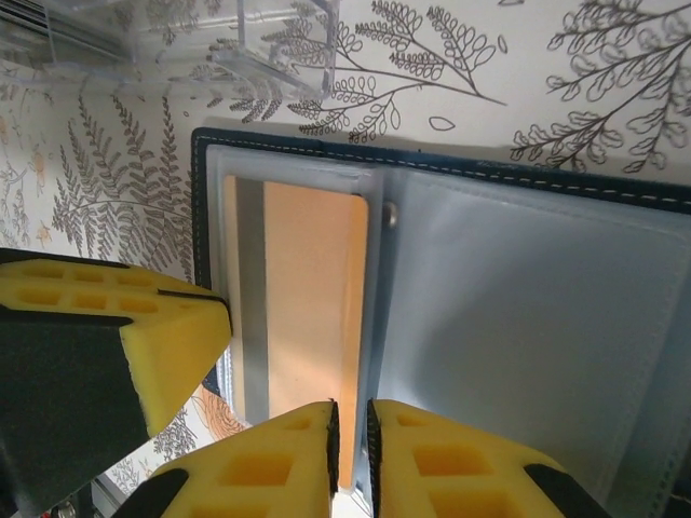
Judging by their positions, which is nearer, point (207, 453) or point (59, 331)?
point (207, 453)

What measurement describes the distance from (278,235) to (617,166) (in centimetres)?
8.2

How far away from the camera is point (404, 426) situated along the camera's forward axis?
0.076 m

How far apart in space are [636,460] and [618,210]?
4.6 cm

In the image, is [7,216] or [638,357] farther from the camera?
[7,216]

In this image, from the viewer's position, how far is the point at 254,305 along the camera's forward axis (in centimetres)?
13.2

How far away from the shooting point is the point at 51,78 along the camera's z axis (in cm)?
21.6

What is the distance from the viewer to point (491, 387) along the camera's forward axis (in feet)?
0.297

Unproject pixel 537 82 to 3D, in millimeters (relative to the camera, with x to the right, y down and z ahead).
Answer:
(38, -36, 85)

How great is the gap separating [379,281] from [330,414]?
1.42 inches

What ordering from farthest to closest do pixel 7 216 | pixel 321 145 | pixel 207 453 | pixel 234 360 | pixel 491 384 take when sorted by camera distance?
pixel 7 216
pixel 234 360
pixel 321 145
pixel 491 384
pixel 207 453

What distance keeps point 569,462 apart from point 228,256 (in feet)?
0.351

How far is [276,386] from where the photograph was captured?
0.132 meters

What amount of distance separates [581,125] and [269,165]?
7.7 cm

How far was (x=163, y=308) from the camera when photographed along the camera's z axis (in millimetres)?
122

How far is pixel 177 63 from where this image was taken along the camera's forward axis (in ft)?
0.500

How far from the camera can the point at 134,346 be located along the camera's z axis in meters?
0.106

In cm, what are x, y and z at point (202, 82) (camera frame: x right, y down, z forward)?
(-5.1, -6.2, 14.6)

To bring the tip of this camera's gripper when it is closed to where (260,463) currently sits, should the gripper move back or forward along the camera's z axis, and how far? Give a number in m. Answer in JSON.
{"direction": "back", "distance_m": 0.023}

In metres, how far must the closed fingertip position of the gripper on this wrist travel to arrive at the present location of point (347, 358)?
0.019

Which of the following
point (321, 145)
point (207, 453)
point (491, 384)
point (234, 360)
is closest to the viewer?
point (207, 453)

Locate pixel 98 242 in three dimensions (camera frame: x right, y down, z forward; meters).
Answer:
(-0.130, -0.009, 0.218)

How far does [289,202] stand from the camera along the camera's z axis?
0.113 m

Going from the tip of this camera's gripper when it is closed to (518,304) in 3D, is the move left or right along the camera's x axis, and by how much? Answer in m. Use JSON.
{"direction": "right", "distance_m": 0.033}

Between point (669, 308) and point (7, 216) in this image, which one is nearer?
point (669, 308)

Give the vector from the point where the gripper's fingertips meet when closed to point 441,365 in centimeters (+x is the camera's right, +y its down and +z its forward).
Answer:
(2.0, -1.1, 0.5)

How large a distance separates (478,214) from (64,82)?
223mm
